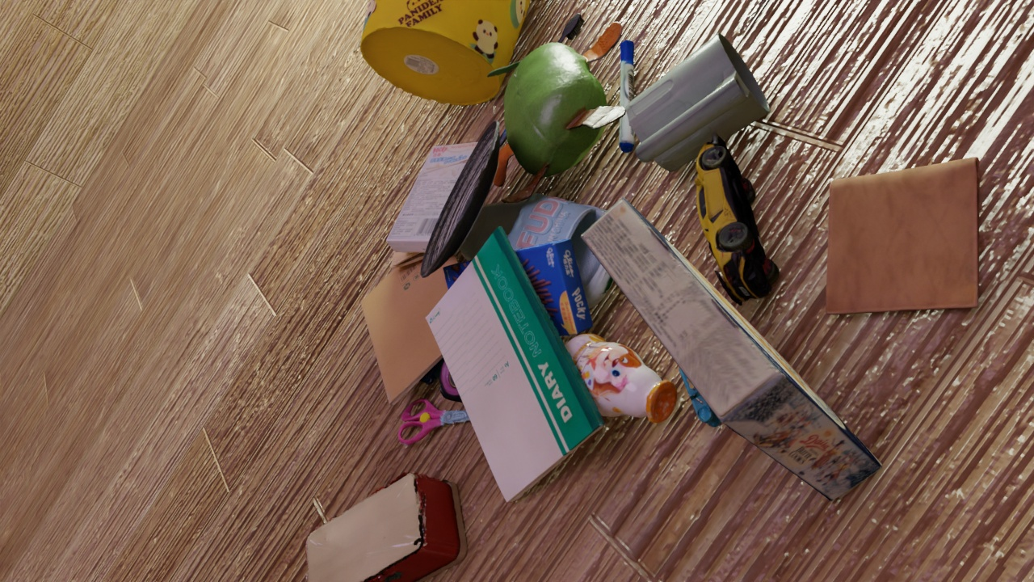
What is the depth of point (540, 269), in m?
0.70
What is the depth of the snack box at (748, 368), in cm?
50.2
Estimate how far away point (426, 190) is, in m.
0.89
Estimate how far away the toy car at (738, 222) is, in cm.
61.3
